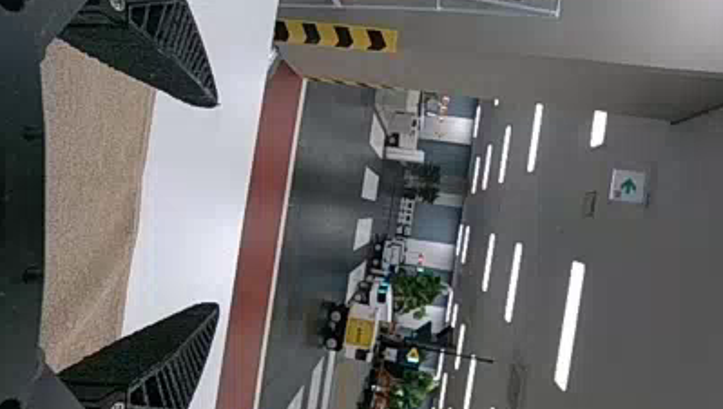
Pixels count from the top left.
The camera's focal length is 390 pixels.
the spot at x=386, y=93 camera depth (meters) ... 6.9
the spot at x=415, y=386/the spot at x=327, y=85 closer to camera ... spot at x=327, y=85
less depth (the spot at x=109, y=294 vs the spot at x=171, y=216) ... spot at x=109, y=294
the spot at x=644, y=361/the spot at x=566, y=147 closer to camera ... spot at x=644, y=361
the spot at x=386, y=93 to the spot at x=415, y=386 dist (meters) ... 9.2
